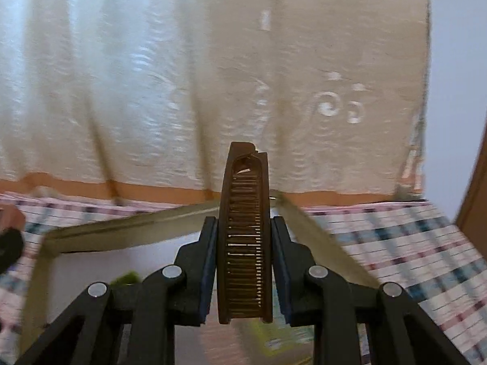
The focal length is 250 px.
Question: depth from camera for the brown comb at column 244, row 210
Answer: 11.5cm

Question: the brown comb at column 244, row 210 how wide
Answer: 2.3cm

